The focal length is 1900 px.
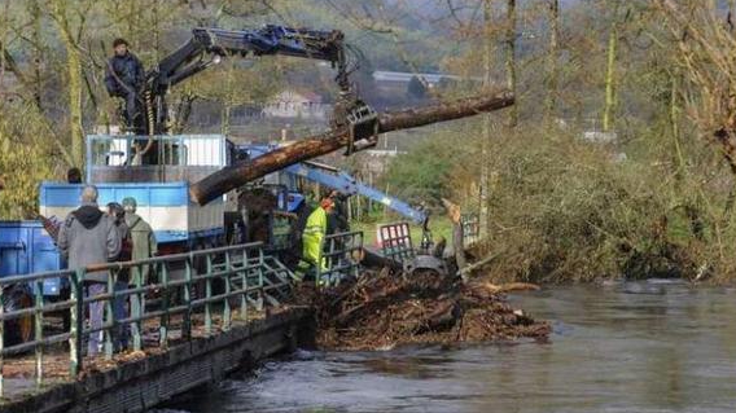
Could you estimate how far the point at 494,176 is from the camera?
43.4 meters

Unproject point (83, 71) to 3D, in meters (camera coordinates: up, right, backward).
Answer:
(2.55, -5.37, -35.82)

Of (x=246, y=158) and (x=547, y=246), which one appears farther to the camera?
(x=547, y=246)

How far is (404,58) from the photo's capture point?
9.67 metres

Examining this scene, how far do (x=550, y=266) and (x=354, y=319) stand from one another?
1509 centimetres

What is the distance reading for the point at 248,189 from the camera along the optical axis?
97.0 ft

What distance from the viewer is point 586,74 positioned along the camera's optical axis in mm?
47935

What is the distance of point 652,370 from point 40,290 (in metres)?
10.6

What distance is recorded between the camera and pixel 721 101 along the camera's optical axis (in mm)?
7151

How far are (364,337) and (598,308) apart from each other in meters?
8.57

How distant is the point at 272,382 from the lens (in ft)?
75.3

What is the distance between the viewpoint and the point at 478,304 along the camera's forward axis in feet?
94.9

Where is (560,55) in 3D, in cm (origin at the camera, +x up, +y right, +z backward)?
(377, 479, -4752)

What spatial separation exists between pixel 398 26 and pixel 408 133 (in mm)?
68448

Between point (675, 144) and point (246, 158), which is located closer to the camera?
point (246, 158)

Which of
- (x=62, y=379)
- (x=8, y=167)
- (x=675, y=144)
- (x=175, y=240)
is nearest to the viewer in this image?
(x=62, y=379)

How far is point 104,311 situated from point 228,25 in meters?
25.4

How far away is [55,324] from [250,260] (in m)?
4.03

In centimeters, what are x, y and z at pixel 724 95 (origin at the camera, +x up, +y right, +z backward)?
(42, 134, -715)

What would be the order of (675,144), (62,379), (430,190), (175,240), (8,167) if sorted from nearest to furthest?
(62,379) < (175,240) < (8,167) < (675,144) < (430,190)

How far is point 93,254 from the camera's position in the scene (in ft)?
61.3

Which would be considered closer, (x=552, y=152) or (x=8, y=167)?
(x=8, y=167)

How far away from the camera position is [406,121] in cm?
2567
